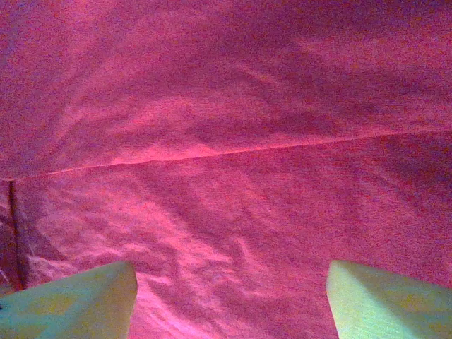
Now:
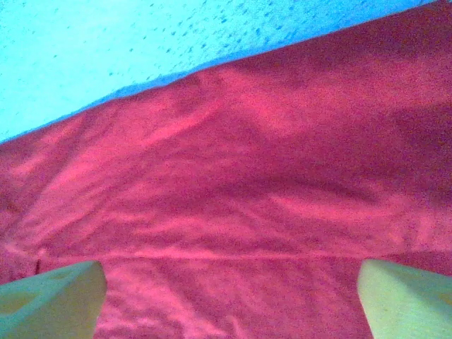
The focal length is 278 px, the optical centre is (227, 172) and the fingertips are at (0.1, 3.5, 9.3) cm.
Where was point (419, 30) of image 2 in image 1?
out of view
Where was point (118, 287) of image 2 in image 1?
[99, 206]
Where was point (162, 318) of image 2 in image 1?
[151, 242]
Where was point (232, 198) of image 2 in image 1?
[235, 60]
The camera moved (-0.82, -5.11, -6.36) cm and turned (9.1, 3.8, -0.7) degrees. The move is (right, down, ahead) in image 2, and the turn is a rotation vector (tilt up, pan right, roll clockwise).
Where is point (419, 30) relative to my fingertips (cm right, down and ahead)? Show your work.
Match in image 1: out of view, so can't triangulate
Depth: about 14.9 cm
Right of the camera: about 10.5 cm
Down from the camera: about -7.7 cm
Offset = (right, down, depth) - fingertips = (10.5, -7.7, 14.9) - (0.1, 3.5, 9.3) = (10.4, -11.2, 5.6) cm
Is that point where the fingertips would close? no
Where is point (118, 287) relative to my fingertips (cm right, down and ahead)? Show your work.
Match in image 1: (99, 206)
Lens distortion: small
Corrected for the turn = (99, 206) rotated by (-9.1, -3.8, 0.7) degrees = (70, 252)
Disparity in x = 70 - 118 = -48 px
Pixels from centre = 70 - 227 = -157 px
Depth = (focal length * move right - pixels from centre * move ahead) / disparity = (278 * (-0.82) - (-157) * (-6.36)) / (-48) = (-227.96 - 998.52) / (-48) = -1226.48 / (-48) = 25.6 cm
Right of the camera = (x - centre x) * depth / focal length = (118 - 227) * 25.6 / 278 = -10.0 cm
Down from the camera = (y - centre y) * depth / focal length = (287 - 172) * 25.6 / 278 = 10.6 cm
Offset = (right, down, depth) - fingertips = (-10.0, 10.6, 25.6) - (0.1, 3.5, 9.3) = (-10.1, 7.1, 16.3) cm
Is that point where the fingertips would close? no
